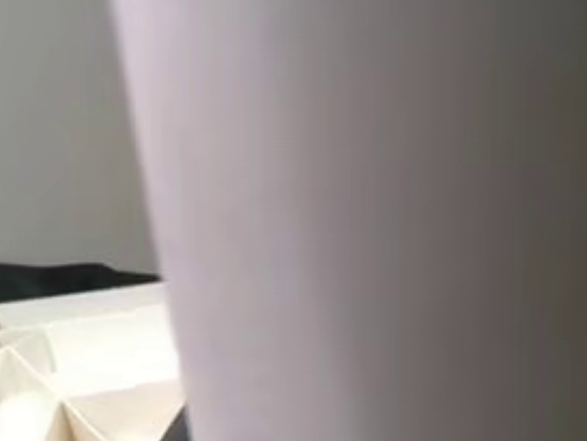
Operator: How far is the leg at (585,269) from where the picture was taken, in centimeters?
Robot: 6.4 centimeters
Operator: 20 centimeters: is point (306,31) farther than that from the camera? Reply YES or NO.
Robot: NO
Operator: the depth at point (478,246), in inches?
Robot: 2.7 inches
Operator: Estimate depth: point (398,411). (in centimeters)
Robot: 6.6 centimeters
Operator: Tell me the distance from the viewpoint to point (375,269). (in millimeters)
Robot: 69 millimeters
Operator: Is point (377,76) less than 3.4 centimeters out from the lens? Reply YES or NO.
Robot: NO
